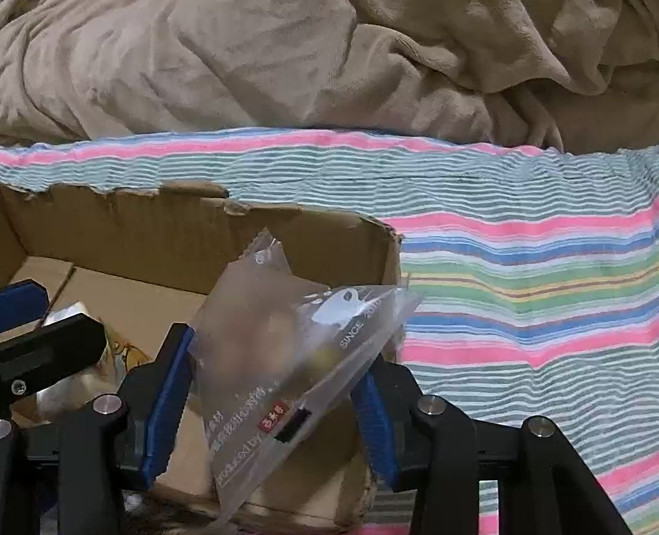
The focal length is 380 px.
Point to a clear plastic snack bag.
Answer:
(274, 359)

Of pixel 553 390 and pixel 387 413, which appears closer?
pixel 387 413

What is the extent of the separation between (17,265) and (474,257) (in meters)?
0.315

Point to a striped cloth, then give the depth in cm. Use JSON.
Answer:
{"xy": [554, 297], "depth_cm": 21.6}

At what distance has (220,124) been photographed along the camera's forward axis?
312 mm

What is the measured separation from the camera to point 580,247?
223 millimetres

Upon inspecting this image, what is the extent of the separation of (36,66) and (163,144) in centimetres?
28.0

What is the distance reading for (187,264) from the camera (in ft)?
0.646

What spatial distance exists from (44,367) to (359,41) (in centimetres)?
28.3

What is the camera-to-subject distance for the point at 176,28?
28.8cm

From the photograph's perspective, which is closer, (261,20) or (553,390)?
(553,390)

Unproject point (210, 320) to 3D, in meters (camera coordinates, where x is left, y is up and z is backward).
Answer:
(0.036, -0.017, -0.113)

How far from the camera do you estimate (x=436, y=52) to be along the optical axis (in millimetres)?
263

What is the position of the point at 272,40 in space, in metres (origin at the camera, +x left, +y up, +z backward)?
(0.040, 0.178, -0.263)

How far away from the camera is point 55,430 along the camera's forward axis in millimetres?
64

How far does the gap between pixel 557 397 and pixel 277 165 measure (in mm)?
239

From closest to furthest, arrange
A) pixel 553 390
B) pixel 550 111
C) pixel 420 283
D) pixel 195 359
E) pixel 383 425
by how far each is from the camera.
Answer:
pixel 383 425 < pixel 195 359 < pixel 553 390 < pixel 420 283 < pixel 550 111

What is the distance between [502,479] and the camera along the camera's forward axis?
7.2 centimetres

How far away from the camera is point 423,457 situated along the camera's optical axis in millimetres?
71
